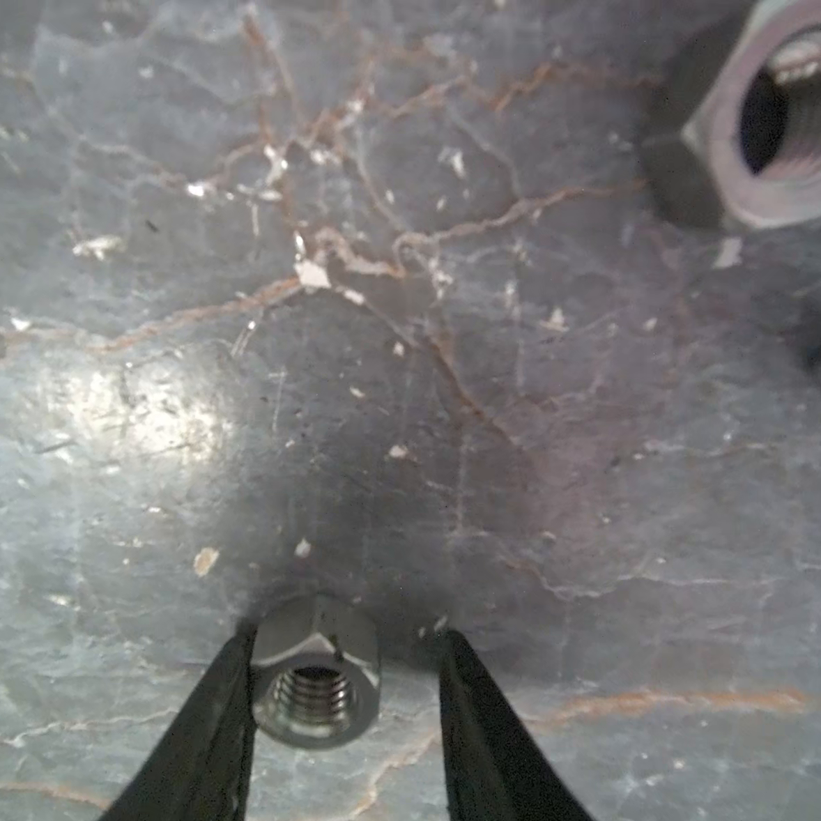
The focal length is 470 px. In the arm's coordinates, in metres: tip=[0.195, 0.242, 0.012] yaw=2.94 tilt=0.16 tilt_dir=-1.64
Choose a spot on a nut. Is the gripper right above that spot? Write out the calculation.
Nut: at (781, 109)
Where the gripper would land: (344, 669)
Gap right in the image ≈ 0.061 m
Gap up in the image ≈ 0.093 m
Image right, in the arm's axes = (cos(yaw), sin(yaw)) = (cos(2.94), sin(2.94)) = (-0.980, 0.200)
Image up, in the arm's axes = (-sin(yaw), cos(yaw)) = (-0.200, -0.980)
Move = gap right * image right + gap up * image up = 0.061 * (-0.980, 0.200) + 0.093 * (-0.200, -0.980) = (-0.078, -0.079) m
New position = tip + move = (0.195, 0.242) + (-0.078, -0.079) = (0.117, 0.163) m
Distance to move = sqrt((-0.078)^2 + (-0.079)^2) = 0.111 m
Lined up (within 0.02 m)? 0.111 >= 0.02, so no
